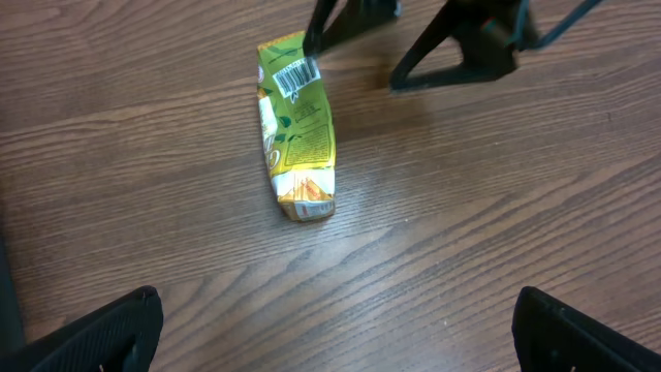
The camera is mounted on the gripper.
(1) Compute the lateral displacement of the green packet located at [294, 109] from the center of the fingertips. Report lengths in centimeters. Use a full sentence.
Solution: The TCP must translate sideways to align with the green packet located at [294, 109], by 2.6 centimeters left.
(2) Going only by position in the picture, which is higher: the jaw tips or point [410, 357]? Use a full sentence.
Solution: In the picture, the jaw tips appear higher than point [410, 357].
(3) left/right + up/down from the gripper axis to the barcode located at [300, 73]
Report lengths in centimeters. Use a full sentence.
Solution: The sideways and vertical offset from the gripper's axis to the barcode located at [300, 73] is 2.2 centimeters left and 3.9 centimeters up.
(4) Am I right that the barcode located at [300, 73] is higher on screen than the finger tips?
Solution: Yes.
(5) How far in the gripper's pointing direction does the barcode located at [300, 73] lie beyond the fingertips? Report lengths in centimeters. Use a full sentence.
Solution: Moving straight along its axis, the tool tip reaches the level of the barcode located at [300, 73] after 17.9 centimeters.
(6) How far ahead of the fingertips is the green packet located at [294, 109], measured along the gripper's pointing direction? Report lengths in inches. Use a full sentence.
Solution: Along the gripper's pointing direction, the green packet located at [294, 109] lies ahead of the fingertips by 6.6 inches.
